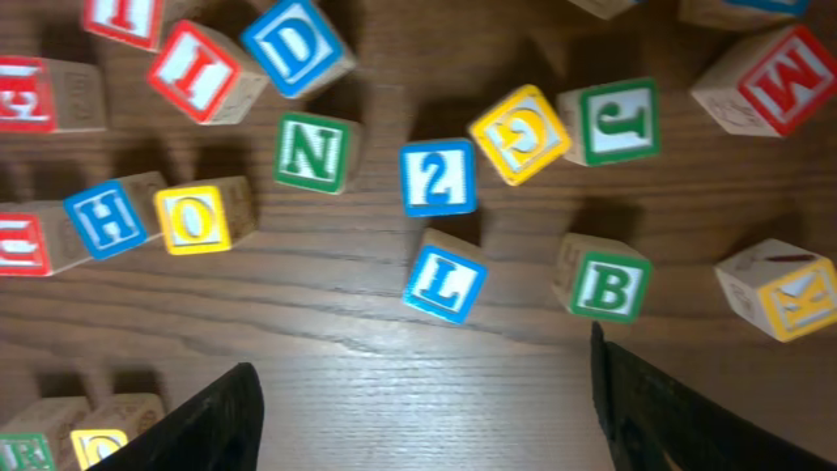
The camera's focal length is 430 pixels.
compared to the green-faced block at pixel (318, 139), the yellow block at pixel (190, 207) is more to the left in this shot.
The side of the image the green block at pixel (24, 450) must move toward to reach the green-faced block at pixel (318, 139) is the right.
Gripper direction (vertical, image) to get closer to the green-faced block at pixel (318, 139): up.
